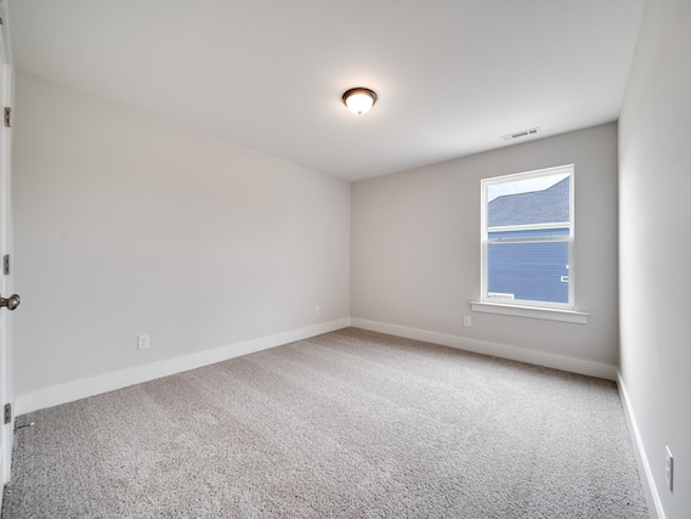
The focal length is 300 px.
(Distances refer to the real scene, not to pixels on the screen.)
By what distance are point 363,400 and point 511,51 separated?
8.84 feet

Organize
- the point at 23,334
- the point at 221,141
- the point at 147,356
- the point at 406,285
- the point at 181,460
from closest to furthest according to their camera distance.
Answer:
the point at 181,460, the point at 23,334, the point at 147,356, the point at 221,141, the point at 406,285

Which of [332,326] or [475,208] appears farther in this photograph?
[332,326]

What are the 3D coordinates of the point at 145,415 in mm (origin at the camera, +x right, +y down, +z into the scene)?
(-1453, 1131, 2224)

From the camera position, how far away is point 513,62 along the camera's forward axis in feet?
6.58

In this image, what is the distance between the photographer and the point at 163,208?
292 centimetres

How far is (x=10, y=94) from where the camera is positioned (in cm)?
183

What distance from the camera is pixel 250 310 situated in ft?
12.0

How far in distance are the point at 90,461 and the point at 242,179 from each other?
109 inches

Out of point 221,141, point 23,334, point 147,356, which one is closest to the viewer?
point 23,334

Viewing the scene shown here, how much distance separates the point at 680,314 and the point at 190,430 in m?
2.64

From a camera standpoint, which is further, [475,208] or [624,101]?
[475,208]

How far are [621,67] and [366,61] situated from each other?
1757 mm

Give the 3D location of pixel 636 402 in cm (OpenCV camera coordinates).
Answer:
(184, 91, 186)

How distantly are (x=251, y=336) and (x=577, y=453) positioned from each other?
3166mm

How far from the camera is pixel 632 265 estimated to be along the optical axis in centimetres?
206

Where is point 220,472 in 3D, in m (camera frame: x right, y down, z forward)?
(-0.67, 1.15, 1.64)

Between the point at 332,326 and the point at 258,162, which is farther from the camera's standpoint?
the point at 332,326

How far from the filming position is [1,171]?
4.99 ft

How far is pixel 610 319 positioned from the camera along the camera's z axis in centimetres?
282

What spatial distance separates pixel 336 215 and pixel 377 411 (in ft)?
10.4

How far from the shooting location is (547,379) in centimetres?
283

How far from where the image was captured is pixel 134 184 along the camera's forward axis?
2739 mm
